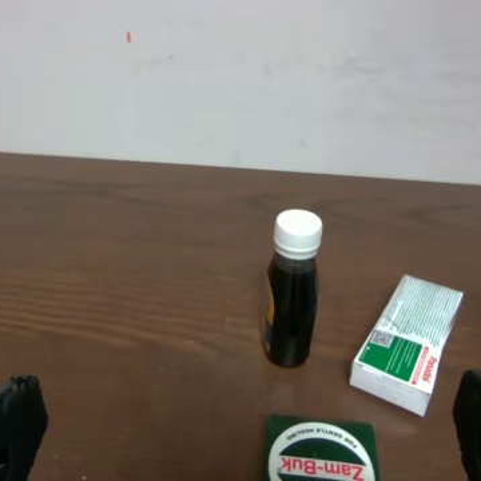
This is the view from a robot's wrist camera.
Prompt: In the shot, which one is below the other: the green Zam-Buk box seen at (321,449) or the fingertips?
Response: the green Zam-Buk box seen at (321,449)

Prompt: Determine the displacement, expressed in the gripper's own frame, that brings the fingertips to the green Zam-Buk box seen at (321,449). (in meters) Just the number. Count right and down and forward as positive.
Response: [+0.045, +0.133, +0.091]

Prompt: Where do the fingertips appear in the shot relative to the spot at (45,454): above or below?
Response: above

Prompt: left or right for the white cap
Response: right

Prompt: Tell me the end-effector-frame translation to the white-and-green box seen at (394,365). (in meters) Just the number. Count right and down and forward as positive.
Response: [+0.102, +0.126, +0.149]

